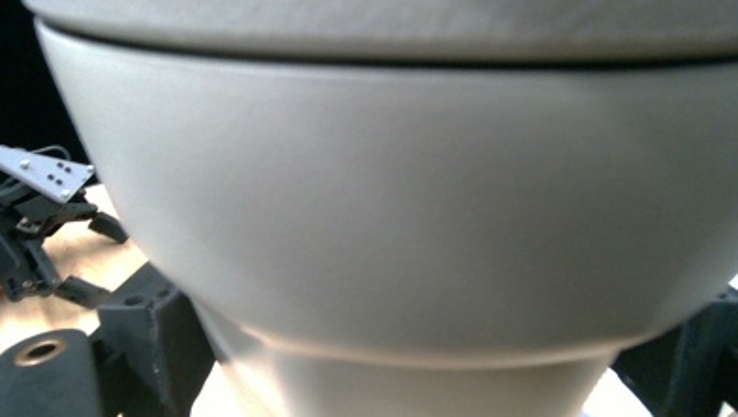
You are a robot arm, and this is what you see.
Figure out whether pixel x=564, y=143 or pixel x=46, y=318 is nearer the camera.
pixel x=564, y=143
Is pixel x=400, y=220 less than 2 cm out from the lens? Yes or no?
No
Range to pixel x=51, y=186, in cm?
35
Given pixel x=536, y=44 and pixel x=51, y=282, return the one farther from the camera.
pixel x=51, y=282
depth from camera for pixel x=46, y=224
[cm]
37
